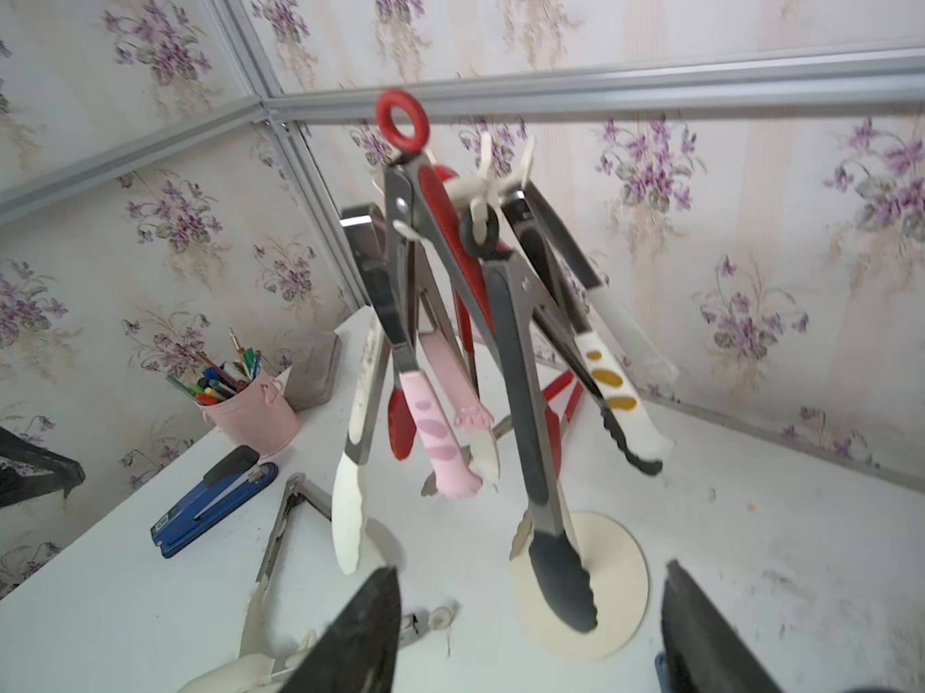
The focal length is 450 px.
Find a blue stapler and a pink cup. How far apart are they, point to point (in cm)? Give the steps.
Blue stapler: pixel (229, 487), depth ≈ 62.7 cm
Pink cup: pixel (256, 416), depth ≈ 65.7 cm
Difference in the image plane ≈ 8.7 cm
Depth difference = 65.7 - 62.7 = 3.0 cm
Distance = √(difference in the image plane² + depth difference²) = √(8.7² + 3.0²) = 9.2 cm
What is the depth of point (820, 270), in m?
0.466
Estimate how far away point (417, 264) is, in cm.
22.9
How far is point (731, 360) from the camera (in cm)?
58.1
